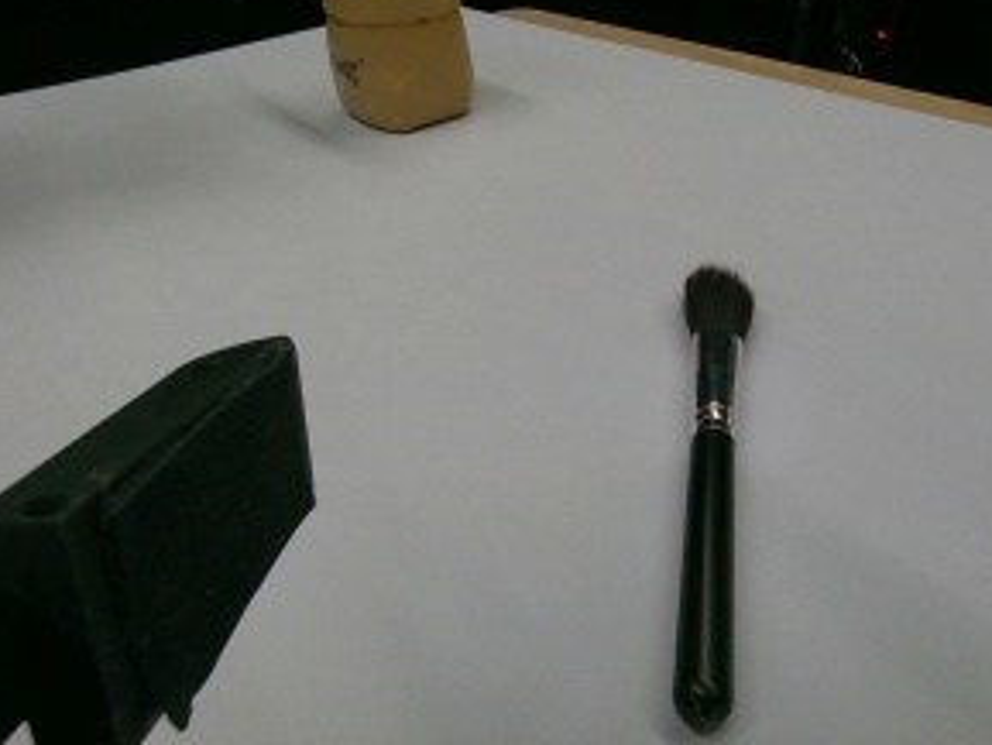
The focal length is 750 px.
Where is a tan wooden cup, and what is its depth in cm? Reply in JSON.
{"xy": [393, 12], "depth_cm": 37.4}
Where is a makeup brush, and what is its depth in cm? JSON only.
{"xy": [719, 293], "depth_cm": 23.8}
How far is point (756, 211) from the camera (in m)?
0.323
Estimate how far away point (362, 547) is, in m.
0.182
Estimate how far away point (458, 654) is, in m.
0.158
